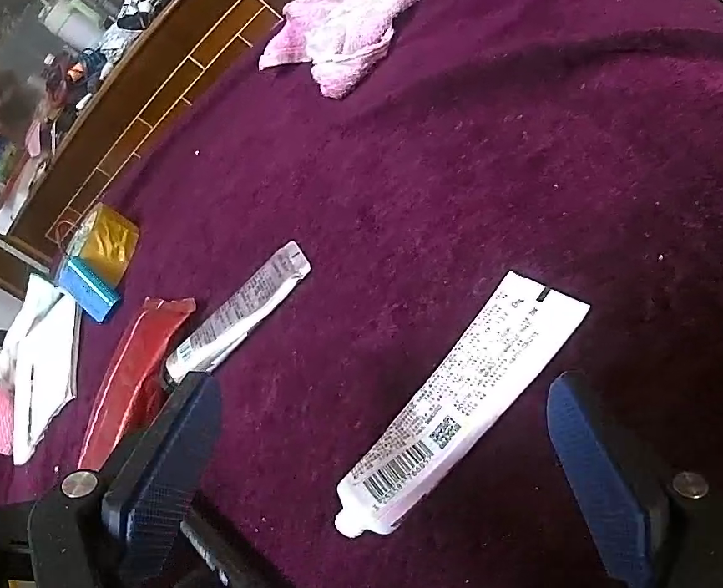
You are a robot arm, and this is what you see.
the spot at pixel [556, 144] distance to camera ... 18.7cm
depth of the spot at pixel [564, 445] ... 10.0cm
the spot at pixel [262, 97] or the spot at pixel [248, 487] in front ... the spot at pixel [248, 487]
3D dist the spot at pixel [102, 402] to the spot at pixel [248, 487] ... 15.8cm
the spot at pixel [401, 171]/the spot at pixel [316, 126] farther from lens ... the spot at pixel [316, 126]
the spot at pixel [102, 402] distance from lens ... 31.6cm
